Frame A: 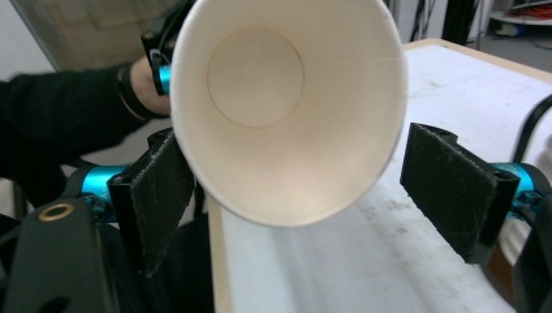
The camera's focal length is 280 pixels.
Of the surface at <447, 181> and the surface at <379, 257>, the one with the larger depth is the surface at <379, 257>.
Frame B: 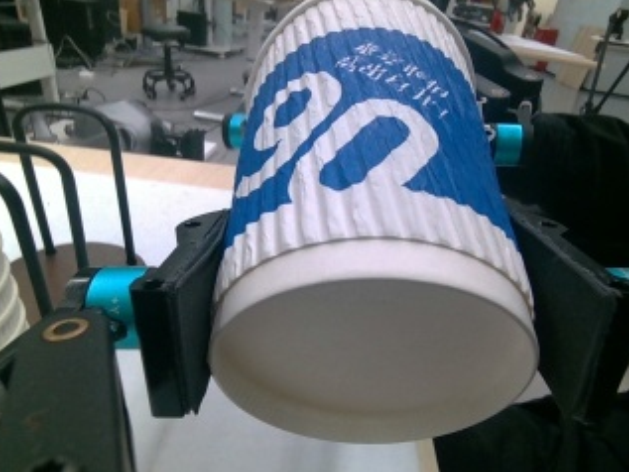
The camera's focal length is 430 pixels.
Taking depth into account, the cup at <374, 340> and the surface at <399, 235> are 0.7 inches apart.
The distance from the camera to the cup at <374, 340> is 2.8 inches.
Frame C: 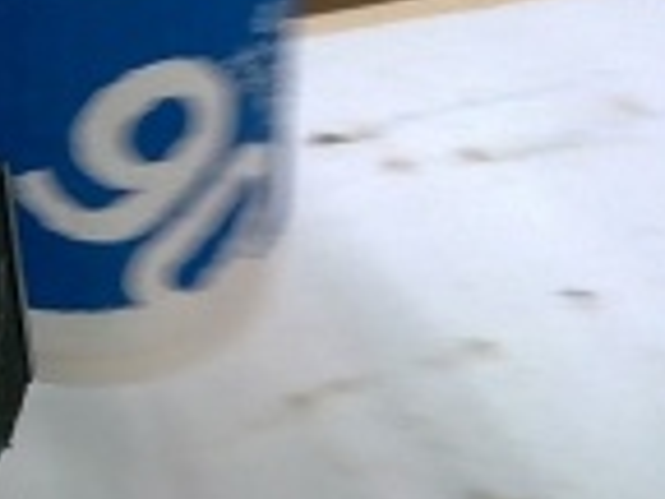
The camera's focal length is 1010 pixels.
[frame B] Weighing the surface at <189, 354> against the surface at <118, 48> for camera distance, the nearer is the surface at <189, 354>.
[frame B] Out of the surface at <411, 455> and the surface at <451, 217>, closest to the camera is the surface at <451, 217>.
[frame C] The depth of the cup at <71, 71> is 4.9 inches.
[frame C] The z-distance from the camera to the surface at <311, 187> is 18.2 inches.
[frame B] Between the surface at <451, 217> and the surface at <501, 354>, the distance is 1.0 inches.
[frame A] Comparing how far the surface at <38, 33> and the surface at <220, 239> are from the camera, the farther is the surface at <38, 33>.
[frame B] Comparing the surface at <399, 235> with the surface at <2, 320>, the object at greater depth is the surface at <2, 320>.
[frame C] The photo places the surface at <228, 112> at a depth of 5.3 inches.
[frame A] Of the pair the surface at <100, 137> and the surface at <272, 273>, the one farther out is the surface at <100, 137>.
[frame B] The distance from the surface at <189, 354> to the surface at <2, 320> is 6.9 inches.
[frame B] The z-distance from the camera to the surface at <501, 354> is 2.9 inches.
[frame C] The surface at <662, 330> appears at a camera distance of 14.2 inches.
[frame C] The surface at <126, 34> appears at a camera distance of 4.8 inches.
